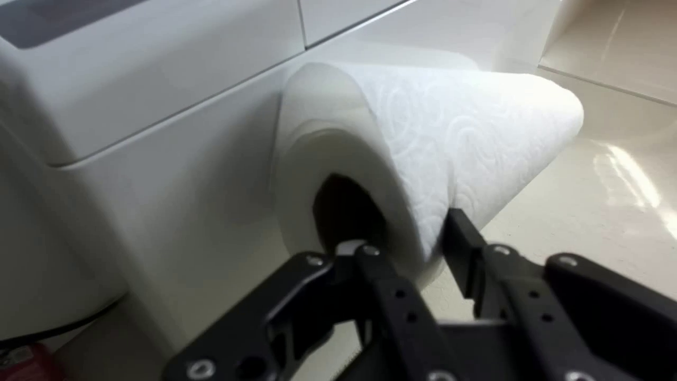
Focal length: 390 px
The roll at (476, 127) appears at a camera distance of 18cm.
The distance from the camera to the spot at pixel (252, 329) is 9cm.
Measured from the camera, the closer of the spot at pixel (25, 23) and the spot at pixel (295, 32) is the spot at pixel (25, 23).
